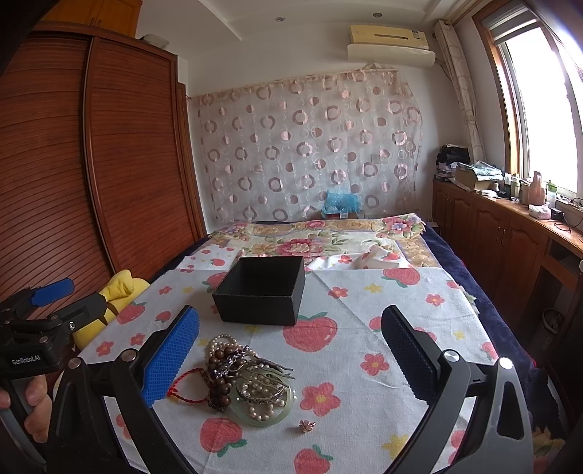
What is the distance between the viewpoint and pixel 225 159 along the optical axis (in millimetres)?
2169

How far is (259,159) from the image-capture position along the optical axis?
6.957ft

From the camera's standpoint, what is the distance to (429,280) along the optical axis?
371 millimetres

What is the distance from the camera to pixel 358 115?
70.66 inches

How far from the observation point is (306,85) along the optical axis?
1756mm

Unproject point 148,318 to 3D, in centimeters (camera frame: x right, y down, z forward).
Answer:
(-28.0, 14.4, 36.2)

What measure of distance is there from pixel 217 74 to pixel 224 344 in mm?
2618

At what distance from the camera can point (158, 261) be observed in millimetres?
1088

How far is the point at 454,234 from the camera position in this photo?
156.2 cm

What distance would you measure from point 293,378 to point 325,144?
2.10 meters

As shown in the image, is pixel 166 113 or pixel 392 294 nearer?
pixel 392 294

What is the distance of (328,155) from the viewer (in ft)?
6.62

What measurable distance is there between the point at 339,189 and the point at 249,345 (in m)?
2.05

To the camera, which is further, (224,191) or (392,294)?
(224,191)

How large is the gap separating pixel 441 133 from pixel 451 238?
1067 mm

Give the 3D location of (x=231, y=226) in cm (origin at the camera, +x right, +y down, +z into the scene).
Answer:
(-44.5, -14.5, 163.9)

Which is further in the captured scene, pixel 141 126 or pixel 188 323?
pixel 141 126

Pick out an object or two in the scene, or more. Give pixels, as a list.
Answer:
- small gold ring (306, 425)
- pale green bangle (260, 410)
